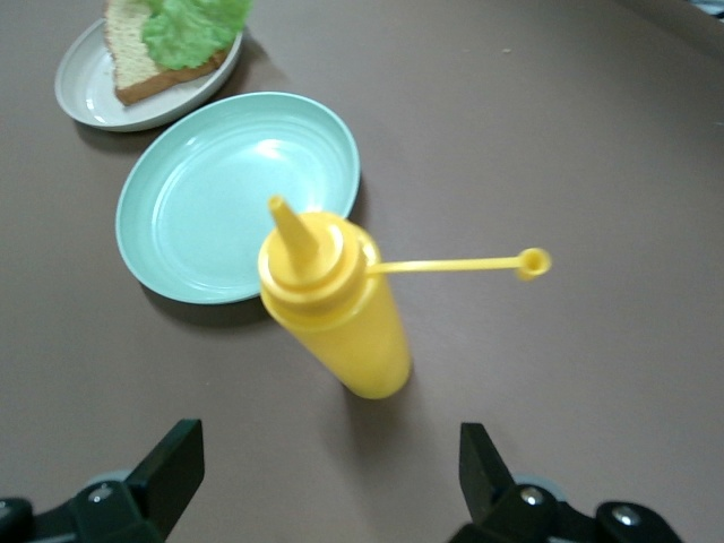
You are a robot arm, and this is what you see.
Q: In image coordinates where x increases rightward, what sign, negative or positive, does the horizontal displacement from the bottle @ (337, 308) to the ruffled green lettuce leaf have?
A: Negative.
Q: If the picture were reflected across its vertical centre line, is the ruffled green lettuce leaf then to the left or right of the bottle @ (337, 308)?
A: Right.
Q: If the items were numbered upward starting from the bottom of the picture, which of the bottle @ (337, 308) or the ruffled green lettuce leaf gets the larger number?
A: The ruffled green lettuce leaf.
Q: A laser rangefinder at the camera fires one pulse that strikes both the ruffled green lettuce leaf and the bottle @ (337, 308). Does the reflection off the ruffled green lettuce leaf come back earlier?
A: No.
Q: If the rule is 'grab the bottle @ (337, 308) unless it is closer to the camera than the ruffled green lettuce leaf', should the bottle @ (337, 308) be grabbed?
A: No.
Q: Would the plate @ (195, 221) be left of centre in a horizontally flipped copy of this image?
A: No.
